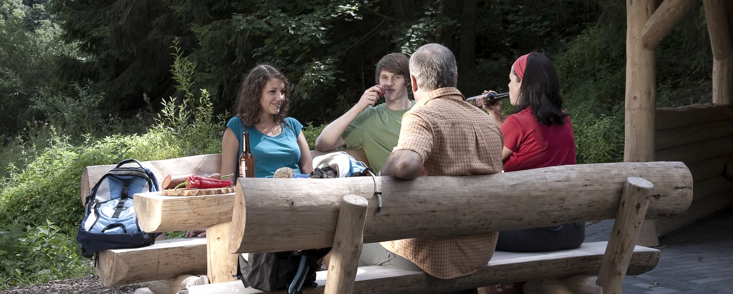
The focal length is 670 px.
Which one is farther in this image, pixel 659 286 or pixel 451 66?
pixel 659 286

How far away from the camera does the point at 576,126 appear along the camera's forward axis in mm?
9570

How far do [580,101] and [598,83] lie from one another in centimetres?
82

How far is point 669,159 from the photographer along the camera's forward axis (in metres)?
6.74

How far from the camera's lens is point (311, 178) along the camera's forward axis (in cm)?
262

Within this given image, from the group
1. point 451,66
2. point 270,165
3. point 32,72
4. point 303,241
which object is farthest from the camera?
point 32,72

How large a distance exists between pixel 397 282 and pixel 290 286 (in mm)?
510

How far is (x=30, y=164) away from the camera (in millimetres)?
8258

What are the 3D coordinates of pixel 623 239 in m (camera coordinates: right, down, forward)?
(1.18, 0.43, 3.10)

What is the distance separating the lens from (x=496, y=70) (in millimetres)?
14414

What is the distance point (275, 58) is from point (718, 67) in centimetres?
698

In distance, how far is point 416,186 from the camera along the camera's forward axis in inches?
101

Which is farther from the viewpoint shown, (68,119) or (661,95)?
(68,119)

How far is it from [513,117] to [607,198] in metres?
0.70

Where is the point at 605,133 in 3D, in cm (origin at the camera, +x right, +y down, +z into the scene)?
(324, -19, 909)

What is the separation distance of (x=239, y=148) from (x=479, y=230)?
76.3 inches

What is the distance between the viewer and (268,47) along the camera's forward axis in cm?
1168

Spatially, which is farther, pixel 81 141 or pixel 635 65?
pixel 81 141

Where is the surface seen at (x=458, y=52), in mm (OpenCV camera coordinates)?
(1989, -2046, 14555)

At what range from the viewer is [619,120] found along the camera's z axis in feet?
32.1

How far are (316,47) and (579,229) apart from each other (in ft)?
29.0

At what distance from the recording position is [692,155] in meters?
7.40

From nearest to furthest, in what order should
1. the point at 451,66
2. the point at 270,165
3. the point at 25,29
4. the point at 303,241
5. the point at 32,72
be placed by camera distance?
the point at 303,241, the point at 451,66, the point at 270,165, the point at 32,72, the point at 25,29
